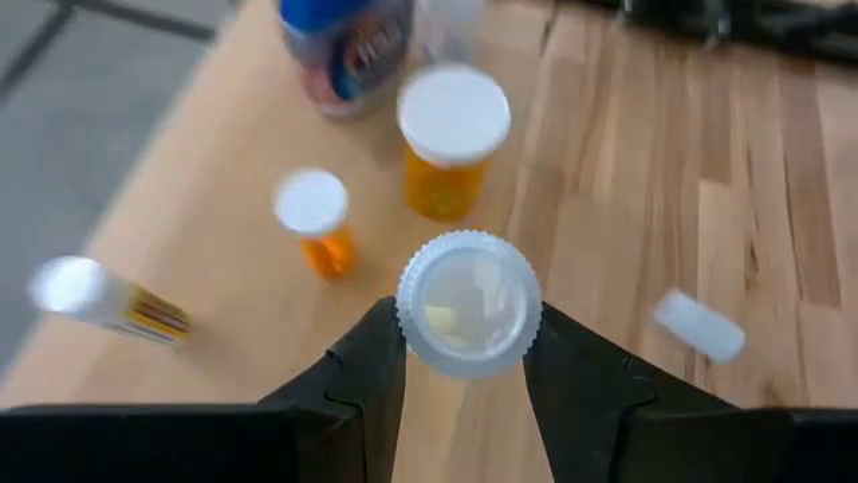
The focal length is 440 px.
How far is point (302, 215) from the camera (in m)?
0.161
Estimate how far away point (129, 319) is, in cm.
15.5
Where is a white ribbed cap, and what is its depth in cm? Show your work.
Position in the image: (469, 302)
Edge pixels: (469, 231), (469, 377)
Size in the image = 377 - 231 = 146 px
True size ~ 3.1 cm
Distance = focal length * true size / size in the image = 440 * 3.1 / 146 = 9.3 cm
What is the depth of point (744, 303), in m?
0.383
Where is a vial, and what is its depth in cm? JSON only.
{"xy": [109, 302], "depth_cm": 14.3}
